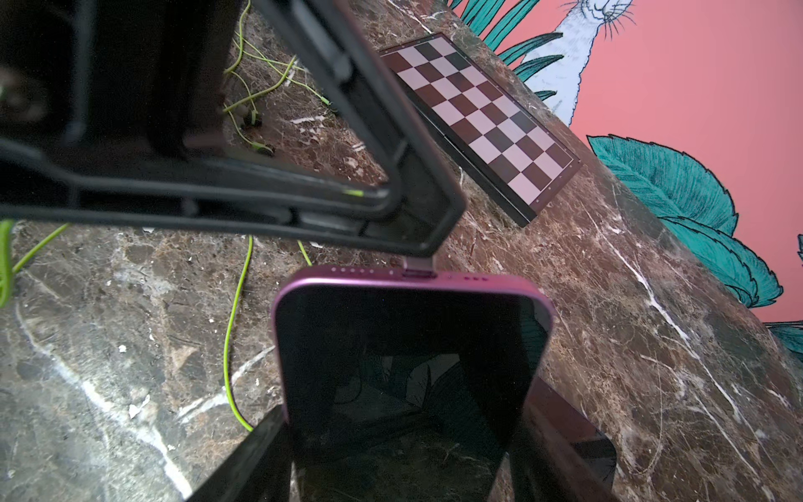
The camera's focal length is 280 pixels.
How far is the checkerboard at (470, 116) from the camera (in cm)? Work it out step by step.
Real span ≈ 27.4 cm
Opposite edges: (398, 46), (554, 196)
Span in pixels = √((554 - 398)² + (196 - 46)²) = 216 px
Distance = focal length · real span / span in pixels = 280 · 27.4 / 216 = 35.5 cm
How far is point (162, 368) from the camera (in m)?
0.191
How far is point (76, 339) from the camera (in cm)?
18.5
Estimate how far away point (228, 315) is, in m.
0.216
